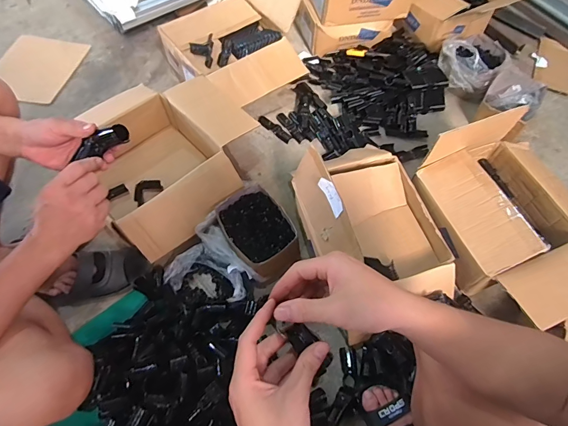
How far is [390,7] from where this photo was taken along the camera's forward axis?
119.0 cm

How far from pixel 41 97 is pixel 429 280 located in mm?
1262

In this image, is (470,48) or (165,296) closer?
(165,296)

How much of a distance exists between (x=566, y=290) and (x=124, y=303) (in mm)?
995

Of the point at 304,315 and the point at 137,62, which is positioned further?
the point at 137,62

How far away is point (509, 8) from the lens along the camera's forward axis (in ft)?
4.491

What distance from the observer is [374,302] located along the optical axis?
35.8 centimetres

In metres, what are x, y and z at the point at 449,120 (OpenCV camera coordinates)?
(0.539, -0.300, 1.171)

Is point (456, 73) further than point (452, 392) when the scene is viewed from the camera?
Yes

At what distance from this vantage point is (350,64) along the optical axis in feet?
4.042

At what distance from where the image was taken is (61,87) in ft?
4.046

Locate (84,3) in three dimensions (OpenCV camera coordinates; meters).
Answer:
(-0.730, -0.769, 1.405)

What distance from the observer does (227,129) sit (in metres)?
0.986

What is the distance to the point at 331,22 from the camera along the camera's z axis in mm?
1193

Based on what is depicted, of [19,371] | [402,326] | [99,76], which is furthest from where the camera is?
[99,76]

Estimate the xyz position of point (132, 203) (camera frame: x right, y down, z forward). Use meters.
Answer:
(-0.396, -0.025, 0.999)

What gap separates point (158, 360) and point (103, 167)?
37.8cm

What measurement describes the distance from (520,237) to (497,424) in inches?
19.14

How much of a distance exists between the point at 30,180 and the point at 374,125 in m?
1.004

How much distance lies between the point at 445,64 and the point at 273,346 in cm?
113.8

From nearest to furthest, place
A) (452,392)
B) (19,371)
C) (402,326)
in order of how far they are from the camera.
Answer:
1. (402,326)
2. (452,392)
3. (19,371)

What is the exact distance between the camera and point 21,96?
118.5 cm

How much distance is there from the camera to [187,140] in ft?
3.658
